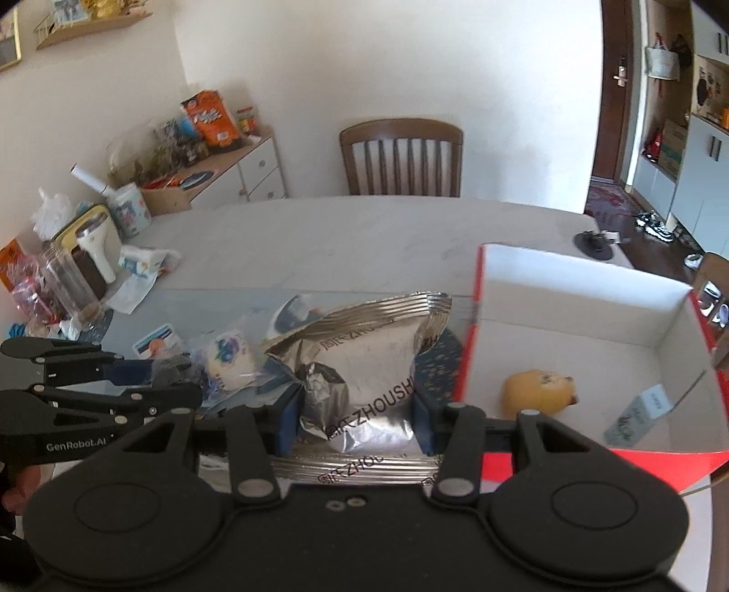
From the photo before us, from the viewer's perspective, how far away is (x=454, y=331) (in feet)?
1.32

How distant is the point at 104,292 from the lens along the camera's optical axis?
0.57 m

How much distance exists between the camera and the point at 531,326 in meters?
0.38

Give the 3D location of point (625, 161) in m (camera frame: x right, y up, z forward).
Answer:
(2.378, 1.335, 2.090)

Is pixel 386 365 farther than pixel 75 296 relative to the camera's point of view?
No

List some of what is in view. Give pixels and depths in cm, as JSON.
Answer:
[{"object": "white sideboard", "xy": [246, 173], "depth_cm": 106.7}, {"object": "wooden chair", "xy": [401, 159], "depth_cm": 120.7}, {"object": "small pale sachet", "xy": [638, 415], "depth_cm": 21.9}, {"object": "red box", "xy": [592, 337], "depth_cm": 35.4}]

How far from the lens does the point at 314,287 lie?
0.49 meters

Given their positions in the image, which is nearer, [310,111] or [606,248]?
[606,248]

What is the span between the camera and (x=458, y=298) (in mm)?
442

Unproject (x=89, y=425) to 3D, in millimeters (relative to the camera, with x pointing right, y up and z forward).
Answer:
(-123, -52, 112)

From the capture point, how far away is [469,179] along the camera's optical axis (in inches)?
48.05

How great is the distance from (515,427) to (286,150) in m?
1.42

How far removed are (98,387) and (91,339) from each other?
153 mm

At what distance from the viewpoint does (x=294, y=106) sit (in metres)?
1.13

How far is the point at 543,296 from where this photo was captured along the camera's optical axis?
34.9 centimetres

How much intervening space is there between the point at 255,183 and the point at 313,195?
32.1 centimetres

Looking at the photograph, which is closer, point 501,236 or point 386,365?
point 386,365

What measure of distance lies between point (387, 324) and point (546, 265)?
0.880 ft
